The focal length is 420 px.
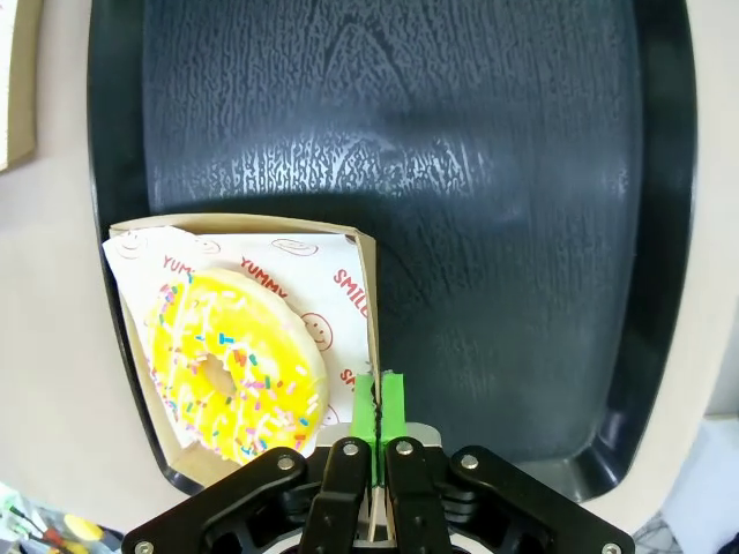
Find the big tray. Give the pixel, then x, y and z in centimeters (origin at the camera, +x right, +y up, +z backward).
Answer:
(462,174), at (4.1, 5.0, -18.1)

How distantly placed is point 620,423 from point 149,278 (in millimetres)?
261

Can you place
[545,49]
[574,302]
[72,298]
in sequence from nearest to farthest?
1. [545,49]
2. [574,302]
3. [72,298]

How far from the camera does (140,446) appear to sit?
25.3cm

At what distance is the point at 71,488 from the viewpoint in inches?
11.16

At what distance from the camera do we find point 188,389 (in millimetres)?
174

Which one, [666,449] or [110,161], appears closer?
[110,161]

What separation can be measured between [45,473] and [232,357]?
31.8cm

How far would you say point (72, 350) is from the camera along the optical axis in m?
0.23

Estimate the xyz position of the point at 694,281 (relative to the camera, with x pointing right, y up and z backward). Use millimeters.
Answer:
(191, 3, -195)

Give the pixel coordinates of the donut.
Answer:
(230, 369)

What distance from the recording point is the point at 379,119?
0.576ft

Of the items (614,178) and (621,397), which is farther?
(621,397)

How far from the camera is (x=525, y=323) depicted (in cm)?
20.2

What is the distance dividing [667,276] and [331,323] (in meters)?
0.17

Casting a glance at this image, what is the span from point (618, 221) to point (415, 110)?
115mm

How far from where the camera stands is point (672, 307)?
6.78 inches

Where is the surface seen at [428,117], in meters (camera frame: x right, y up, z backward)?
(0.026, 0.075, -0.174)

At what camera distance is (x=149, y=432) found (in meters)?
0.20
